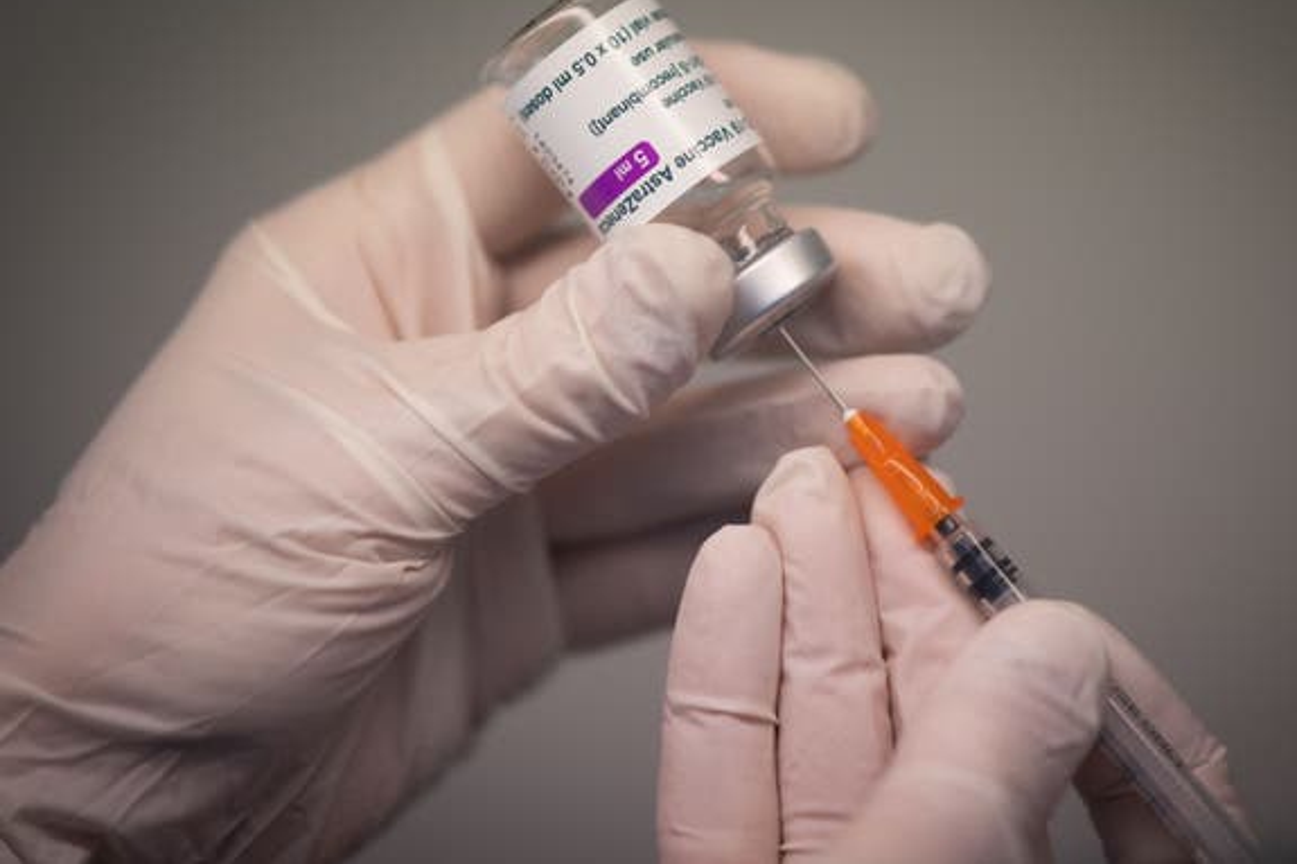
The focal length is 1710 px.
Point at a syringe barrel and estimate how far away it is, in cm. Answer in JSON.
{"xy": [977, 562], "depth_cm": 20.6}
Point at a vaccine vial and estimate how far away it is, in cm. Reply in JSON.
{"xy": [655, 143], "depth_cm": 20.0}
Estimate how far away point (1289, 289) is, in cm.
27.9
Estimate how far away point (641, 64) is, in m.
0.201
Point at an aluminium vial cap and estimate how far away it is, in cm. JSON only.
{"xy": [774, 287], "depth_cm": 20.7}
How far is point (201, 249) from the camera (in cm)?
28.4
